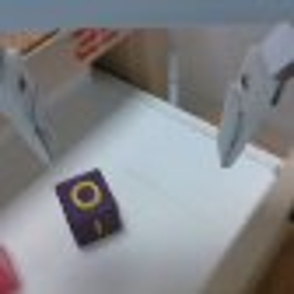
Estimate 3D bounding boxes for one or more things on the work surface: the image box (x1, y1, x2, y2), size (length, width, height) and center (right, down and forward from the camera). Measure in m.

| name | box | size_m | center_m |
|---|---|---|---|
| purple cube | [56, 168, 122, 245] | [0.038, 0.035, 0.036] | [-0.042, 0.045, 0.271] |

